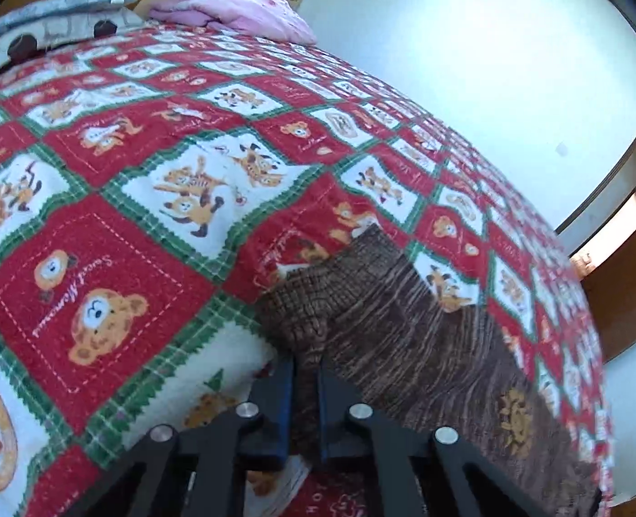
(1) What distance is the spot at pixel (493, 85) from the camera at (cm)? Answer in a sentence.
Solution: The spot at pixel (493, 85) has a depth from the camera of 135.0 cm.
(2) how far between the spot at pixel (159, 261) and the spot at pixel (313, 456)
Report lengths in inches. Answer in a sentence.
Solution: The spot at pixel (159, 261) and the spot at pixel (313, 456) are 4.3 in apart.
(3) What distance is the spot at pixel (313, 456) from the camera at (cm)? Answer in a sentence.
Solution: From where the picture was taken, the spot at pixel (313, 456) is about 8.7 cm away.
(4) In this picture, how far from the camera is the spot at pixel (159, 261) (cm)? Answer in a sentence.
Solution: The depth of the spot at pixel (159, 261) is 11.6 cm.
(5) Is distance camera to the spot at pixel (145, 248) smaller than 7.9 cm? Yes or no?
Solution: No.
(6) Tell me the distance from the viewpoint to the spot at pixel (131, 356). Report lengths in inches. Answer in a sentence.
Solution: The spot at pixel (131, 356) sits 3.3 in from the camera.
